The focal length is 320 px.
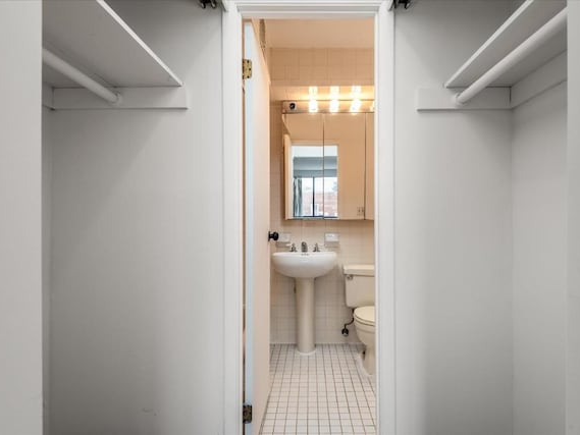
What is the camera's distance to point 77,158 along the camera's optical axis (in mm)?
1331

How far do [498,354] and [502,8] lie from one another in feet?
4.57

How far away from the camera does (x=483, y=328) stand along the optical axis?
4.20ft

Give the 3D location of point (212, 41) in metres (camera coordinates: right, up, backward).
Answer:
(-0.31, 0.71, -1.31)

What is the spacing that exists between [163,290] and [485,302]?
1.30m

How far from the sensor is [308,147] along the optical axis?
2.59 meters

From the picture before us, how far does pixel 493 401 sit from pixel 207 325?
1.19 meters

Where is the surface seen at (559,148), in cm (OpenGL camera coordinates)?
(87, 23, -103)

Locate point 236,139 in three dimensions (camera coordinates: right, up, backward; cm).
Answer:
(-21, 32, -132)

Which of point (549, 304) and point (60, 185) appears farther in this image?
point (60, 185)

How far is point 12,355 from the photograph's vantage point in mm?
460

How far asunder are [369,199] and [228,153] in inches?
59.1

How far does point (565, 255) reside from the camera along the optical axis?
1.00 meters

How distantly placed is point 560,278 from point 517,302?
261 mm

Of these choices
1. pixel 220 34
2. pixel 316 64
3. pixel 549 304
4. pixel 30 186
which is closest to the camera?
pixel 30 186

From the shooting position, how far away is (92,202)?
133 cm

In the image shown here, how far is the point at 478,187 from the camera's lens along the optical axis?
129 centimetres

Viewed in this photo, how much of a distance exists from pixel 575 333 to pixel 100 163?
5.05 ft

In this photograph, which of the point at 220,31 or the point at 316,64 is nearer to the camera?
the point at 220,31

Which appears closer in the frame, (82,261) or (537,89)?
(537,89)

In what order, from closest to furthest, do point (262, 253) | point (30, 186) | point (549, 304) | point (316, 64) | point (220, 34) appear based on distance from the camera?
point (30, 186) < point (549, 304) < point (220, 34) < point (262, 253) < point (316, 64)

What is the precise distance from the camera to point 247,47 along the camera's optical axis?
1.40 metres

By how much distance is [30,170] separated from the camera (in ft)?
1.61
